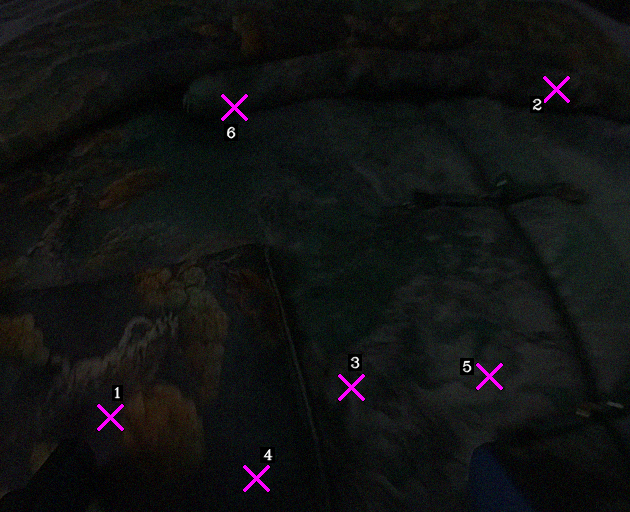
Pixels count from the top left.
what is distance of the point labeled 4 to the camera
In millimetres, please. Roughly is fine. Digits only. 98
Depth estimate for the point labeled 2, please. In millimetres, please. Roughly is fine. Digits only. 236
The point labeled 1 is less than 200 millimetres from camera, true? yes
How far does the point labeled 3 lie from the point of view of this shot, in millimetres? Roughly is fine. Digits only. 119
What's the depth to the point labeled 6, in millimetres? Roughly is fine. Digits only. 210
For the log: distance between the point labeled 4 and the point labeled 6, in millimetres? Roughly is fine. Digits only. 171
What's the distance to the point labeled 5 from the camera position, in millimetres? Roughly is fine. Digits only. 123
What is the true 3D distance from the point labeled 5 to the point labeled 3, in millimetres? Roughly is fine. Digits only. 42
